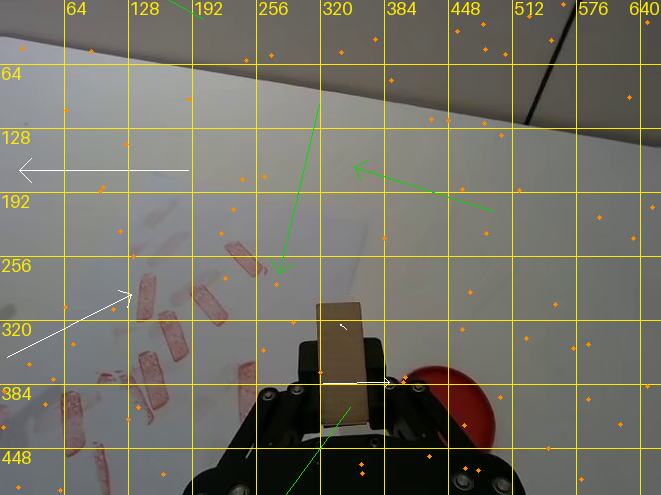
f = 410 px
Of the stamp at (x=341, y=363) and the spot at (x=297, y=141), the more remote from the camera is the spot at (x=297, y=141).
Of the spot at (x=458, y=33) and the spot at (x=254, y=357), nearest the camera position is the spot at (x=254, y=357).
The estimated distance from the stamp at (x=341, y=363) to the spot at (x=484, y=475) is 6.2 centimeters.
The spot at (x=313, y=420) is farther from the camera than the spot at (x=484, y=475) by 4.1 centimeters.
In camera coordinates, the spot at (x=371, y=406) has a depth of 14.4 centimeters.
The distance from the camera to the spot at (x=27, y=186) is 36.8 centimeters.
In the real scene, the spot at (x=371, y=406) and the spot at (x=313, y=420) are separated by 2.1 centimeters, point to point.
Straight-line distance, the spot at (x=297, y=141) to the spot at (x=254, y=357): 20.2 centimeters.
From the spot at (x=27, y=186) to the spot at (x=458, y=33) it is 40.3 centimeters.
